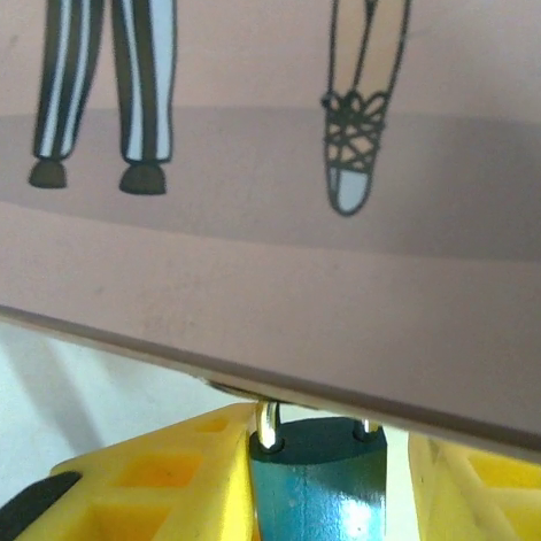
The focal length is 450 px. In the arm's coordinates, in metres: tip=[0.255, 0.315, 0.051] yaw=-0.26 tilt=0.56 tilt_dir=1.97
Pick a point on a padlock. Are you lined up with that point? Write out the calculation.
Padlock: pixel (317, 469)
Where the gripper would land: (336, 426)
Offset right in the picture ≈ 0.004 m
Offset up in the picture ≈ 0.000 m
Picture right, in the arm's axes = (cos(yaw), sin(yaw)) = (cos(-0.26), sin(-0.26)) = (0.966, -0.257)
Picture up, in the arm's axes = (-sin(yaw), cos(yaw)) = (0.257, 0.966)
Move = offset right · picture right + offset up · picture up = 0.004 · (0.966, -0.257) + 0.000 · (0.257, 0.966) = (0.004, -0.001) m
Target = tip + move = (0.255, 0.315) + (0.004, -0.001) = (0.259, 0.314) m
Distance to move = √(0.004² + (-0.001)²) = 0.004 m
Lined up (within 0.02 m)? 0.004 < 0.02, so yes
